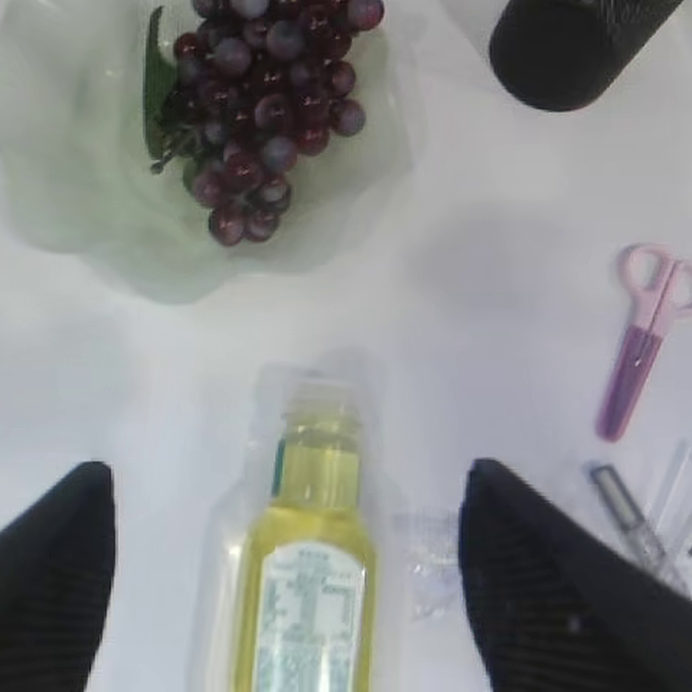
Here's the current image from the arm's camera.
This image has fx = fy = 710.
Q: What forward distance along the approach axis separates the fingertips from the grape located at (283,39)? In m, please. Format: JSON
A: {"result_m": 0.269}
